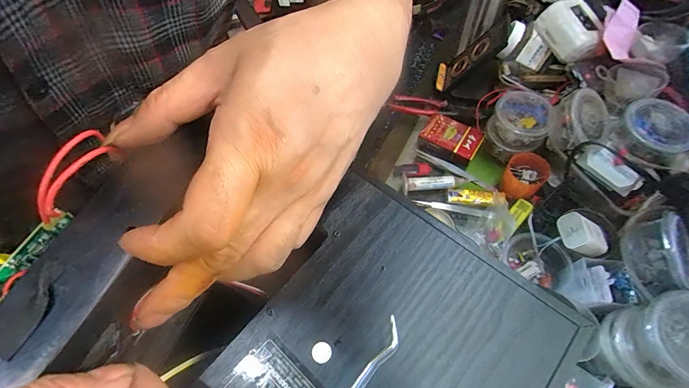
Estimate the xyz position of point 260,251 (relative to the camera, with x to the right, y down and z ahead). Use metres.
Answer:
(-0.040, 0.027, 0.166)

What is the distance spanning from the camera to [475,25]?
1.958 ft

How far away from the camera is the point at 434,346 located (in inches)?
7.01

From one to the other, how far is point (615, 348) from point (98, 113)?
50.9 cm

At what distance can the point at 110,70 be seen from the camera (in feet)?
0.796

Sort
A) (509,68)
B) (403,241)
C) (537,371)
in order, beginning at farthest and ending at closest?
1. (509,68)
2. (403,241)
3. (537,371)

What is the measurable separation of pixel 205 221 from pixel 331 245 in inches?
3.86

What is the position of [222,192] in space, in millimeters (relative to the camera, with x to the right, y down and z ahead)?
(-46, 0, 131)

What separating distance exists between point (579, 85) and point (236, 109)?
520 mm

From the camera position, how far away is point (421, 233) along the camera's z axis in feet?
0.689

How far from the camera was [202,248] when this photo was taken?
0.422 feet

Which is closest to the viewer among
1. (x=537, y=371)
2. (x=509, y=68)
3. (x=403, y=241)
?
(x=537, y=371)

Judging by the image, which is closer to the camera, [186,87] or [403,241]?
[186,87]

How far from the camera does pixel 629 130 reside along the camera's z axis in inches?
16.66

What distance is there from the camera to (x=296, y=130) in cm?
15.0

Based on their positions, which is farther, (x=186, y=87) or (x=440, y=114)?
(x=440, y=114)

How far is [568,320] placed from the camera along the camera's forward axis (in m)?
0.180

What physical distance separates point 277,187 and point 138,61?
0.177 metres

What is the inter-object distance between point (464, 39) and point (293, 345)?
60.5cm

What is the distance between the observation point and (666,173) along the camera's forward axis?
0.415m

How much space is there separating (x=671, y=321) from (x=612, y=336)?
0.051 meters

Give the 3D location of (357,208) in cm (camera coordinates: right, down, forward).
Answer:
(0.8, 1.0, 22.2)

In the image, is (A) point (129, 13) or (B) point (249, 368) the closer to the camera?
(B) point (249, 368)
